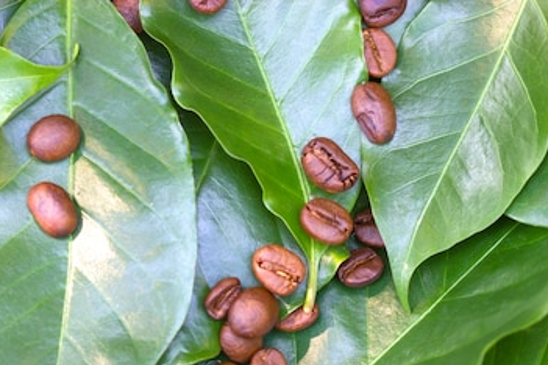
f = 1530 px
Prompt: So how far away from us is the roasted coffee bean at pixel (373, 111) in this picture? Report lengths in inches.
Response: 11 in

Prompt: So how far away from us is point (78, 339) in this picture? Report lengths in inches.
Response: 11 in

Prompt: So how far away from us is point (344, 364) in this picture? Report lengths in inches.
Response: 12 in

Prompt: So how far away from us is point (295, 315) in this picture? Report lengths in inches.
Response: 12 in

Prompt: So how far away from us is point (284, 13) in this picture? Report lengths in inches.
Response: 12 in

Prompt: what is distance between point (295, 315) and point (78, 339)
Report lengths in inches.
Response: 2 in

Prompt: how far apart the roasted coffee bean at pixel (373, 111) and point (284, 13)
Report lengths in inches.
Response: 1 in

